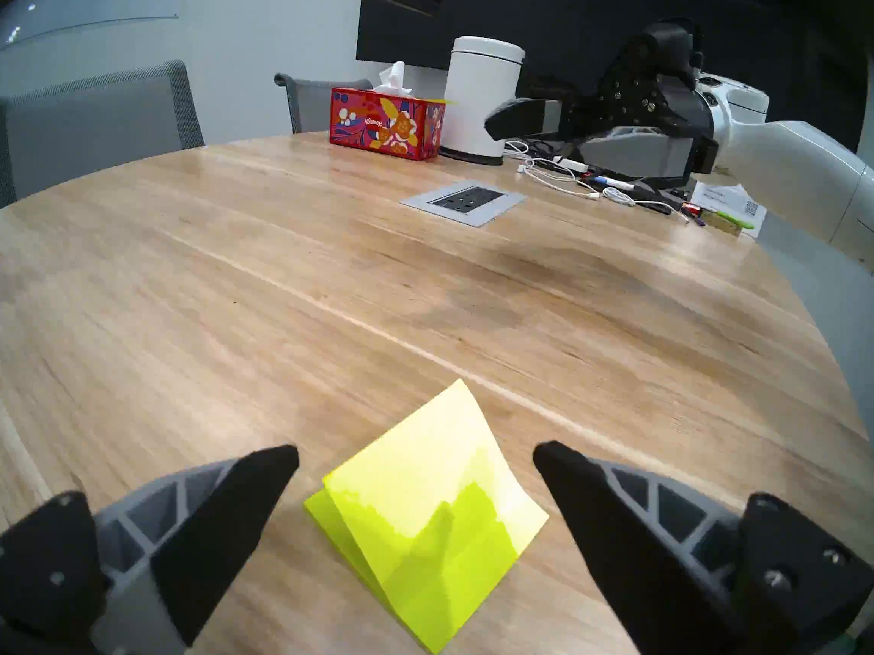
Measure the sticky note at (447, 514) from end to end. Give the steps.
True span ≈ 7.6 cm
Endpoints: (362, 579), (509, 468)
Span in pixels = sqrt((509 - 362)^2 + (579 - 468)^2) = 184 px
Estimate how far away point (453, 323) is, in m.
0.28
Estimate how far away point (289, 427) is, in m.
0.18
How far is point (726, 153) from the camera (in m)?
0.26
